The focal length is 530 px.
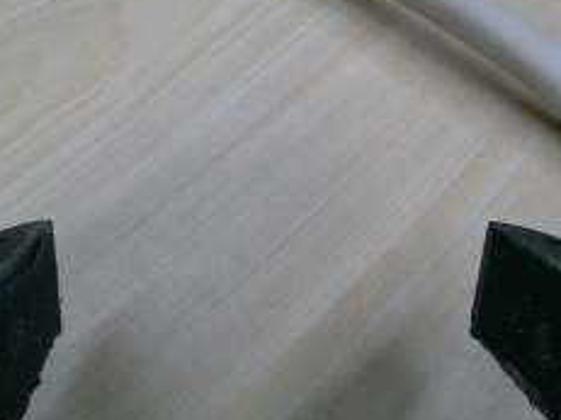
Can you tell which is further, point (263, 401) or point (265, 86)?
point (265, 86)

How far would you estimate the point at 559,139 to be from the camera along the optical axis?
15.1 cm

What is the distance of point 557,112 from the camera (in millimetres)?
155

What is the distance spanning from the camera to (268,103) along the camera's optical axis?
0.146 meters

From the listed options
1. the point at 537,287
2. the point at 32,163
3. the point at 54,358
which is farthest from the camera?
the point at 32,163

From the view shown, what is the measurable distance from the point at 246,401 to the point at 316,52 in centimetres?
10.0

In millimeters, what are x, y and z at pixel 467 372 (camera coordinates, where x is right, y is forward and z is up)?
(40, 119, -36)

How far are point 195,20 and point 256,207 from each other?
6.5 cm

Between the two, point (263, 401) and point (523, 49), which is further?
point (523, 49)

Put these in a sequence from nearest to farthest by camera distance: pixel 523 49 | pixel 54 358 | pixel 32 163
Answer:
pixel 54 358, pixel 32 163, pixel 523 49

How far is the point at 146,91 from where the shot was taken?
144mm

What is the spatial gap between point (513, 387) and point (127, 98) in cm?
11.7

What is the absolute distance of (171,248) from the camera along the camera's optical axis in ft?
0.407

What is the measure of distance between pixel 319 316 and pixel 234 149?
0.049 meters

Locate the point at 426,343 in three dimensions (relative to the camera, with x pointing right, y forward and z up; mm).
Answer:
(32, 121, -30)

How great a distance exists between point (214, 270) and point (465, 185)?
6.8 cm

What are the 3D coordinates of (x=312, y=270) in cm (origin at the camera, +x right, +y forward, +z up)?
(0.7, 12.6, -1.4)

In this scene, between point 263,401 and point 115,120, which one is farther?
point 115,120

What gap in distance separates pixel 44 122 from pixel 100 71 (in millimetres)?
22

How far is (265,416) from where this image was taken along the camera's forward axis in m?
0.110

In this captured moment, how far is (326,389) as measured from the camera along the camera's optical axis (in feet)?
0.374

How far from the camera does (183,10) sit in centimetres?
15.9

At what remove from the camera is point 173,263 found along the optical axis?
0.122 metres
